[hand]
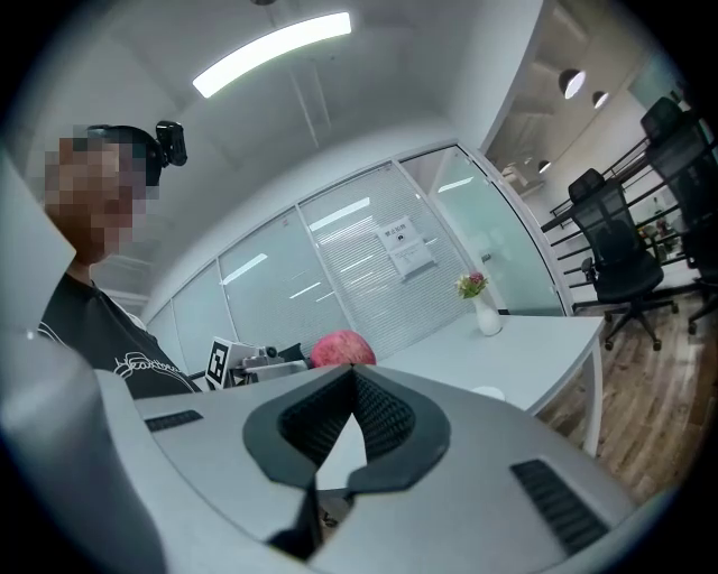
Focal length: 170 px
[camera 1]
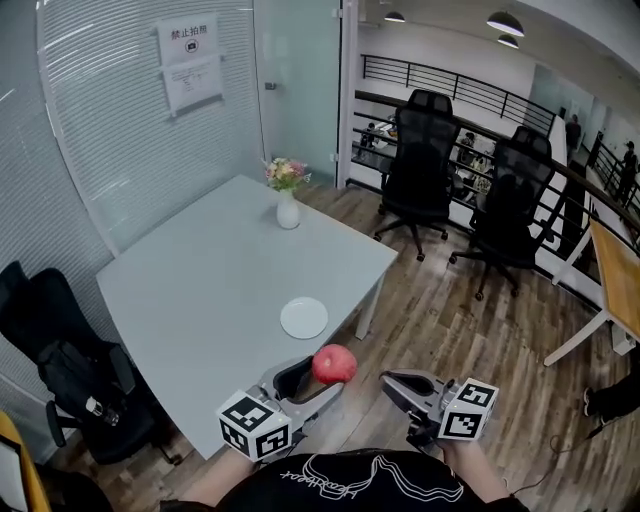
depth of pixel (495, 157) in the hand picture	2.16 metres
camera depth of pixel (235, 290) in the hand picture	1.49 metres
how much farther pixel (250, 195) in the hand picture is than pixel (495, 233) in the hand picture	0.22 metres
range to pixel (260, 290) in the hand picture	1.46 metres
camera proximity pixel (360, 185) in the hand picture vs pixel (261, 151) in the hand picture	pixel (360, 185) in the hand picture
